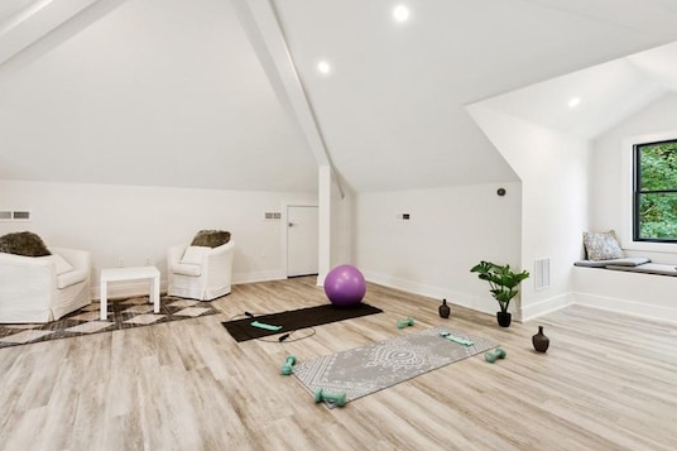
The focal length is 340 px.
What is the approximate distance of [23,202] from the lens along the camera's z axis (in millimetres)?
4566

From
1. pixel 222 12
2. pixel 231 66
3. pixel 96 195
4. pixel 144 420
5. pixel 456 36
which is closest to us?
pixel 144 420

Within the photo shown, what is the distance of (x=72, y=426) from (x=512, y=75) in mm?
4204

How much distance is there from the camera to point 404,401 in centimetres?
237

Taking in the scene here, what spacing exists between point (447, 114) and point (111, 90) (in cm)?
394

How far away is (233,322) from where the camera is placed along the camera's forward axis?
3918 millimetres

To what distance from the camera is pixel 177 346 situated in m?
3.23

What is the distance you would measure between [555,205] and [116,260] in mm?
6405

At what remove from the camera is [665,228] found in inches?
186

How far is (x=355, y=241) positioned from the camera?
682 centimetres

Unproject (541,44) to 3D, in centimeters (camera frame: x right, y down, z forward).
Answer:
(162, -145, 264)

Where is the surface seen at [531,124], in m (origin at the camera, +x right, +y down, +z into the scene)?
(2.40, -1.27, 4.15)

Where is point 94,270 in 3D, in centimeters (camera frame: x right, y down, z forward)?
(-362, 66, 497)

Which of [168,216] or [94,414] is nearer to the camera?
[94,414]

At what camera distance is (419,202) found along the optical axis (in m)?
5.42

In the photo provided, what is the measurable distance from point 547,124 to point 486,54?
77.1 inches

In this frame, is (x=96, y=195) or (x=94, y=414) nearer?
(x=94, y=414)

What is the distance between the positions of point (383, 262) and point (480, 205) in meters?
2.16

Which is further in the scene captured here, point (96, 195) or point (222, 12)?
point (96, 195)

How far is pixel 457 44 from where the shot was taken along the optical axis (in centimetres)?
296

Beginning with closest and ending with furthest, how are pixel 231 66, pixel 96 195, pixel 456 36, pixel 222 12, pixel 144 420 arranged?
pixel 144 420 < pixel 456 36 < pixel 222 12 < pixel 231 66 < pixel 96 195

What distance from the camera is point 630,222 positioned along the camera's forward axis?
4.91 m

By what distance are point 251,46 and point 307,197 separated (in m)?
3.34
